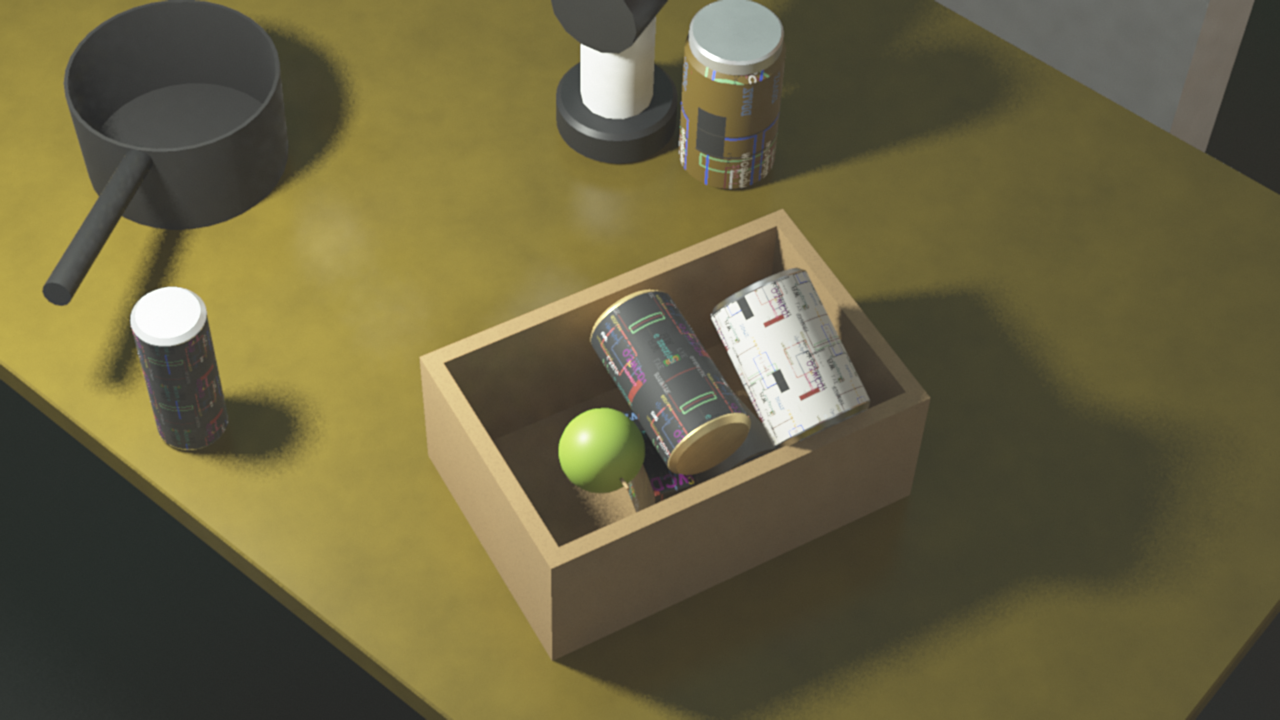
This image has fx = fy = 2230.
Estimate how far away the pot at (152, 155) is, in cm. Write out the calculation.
True size ≈ 16.2 cm
Endpoints: (81, 148), (284, 169)
Size in the image = √((284 - 81)² + (169 - 148)²) = 204 px
Depth = focal length · true size / size in the image = 2230 · 16.2 / 204 = 177.1 cm
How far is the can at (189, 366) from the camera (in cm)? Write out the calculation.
True size ≈ 5.2 cm
Endpoints: (144, 377), (215, 360)
Size in the image = √((215 - 144)² + (377 - 360)²) = 73 px
Depth = focal length · true size / size in the image = 2230 · 5.2 / 73 = 158.8 cm
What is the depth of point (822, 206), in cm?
183.6
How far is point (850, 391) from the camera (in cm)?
153.0
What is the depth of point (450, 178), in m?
1.845
